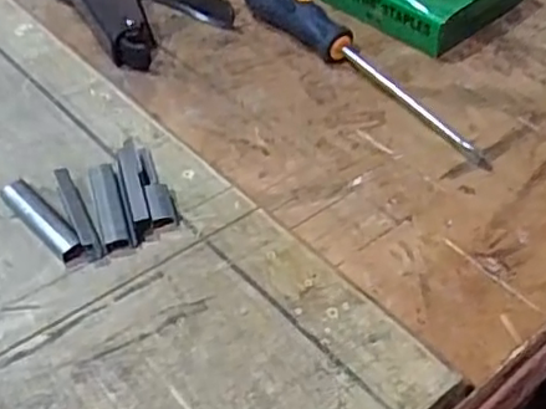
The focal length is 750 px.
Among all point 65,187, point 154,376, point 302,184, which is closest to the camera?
point 154,376

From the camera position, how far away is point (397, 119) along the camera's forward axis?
0.460 meters

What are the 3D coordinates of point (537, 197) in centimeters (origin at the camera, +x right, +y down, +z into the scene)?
(15.1, -0.4, 41.8)

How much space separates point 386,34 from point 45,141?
261 mm

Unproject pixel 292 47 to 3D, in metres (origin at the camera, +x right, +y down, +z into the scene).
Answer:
(0.014, -0.109, 0.519)

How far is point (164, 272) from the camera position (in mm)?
331

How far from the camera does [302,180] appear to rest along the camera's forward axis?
41.5 cm

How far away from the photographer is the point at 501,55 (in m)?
0.528

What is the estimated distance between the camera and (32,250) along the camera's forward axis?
1.108ft

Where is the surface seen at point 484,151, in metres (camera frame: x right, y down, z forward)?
(0.127, -0.032, 0.443)

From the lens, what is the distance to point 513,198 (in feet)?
1.364

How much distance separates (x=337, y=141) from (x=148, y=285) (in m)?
0.167

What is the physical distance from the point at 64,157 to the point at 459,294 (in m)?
0.211

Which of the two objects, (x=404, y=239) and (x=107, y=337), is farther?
(x=404, y=239)

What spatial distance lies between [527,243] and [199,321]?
0.183 metres

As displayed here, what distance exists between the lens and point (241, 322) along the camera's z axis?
0.313 meters

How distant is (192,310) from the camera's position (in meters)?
0.317

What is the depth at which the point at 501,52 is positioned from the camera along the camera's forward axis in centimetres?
53.1

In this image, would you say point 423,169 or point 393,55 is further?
point 393,55

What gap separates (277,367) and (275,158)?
159mm

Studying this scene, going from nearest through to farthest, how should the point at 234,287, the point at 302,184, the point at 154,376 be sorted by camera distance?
the point at 154,376, the point at 234,287, the point at 302,184

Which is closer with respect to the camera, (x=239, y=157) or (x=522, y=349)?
(x=522, y=349)

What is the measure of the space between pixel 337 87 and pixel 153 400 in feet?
0.874
